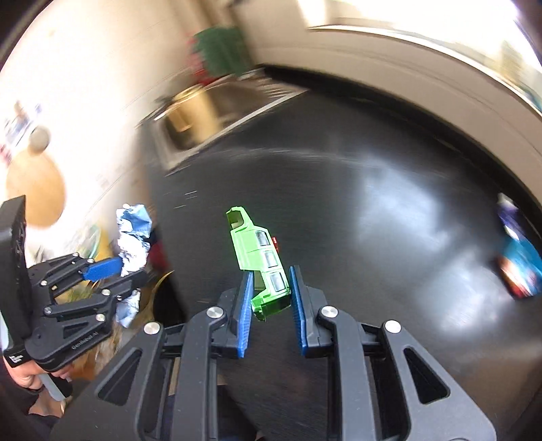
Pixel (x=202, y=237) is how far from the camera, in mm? 295 mm
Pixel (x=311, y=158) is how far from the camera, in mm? 324 mm
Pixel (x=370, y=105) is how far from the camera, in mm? 375 mm
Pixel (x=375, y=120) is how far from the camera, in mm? 344 mm
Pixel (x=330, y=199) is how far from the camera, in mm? 273 mm
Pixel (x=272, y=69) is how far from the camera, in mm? 584 mm
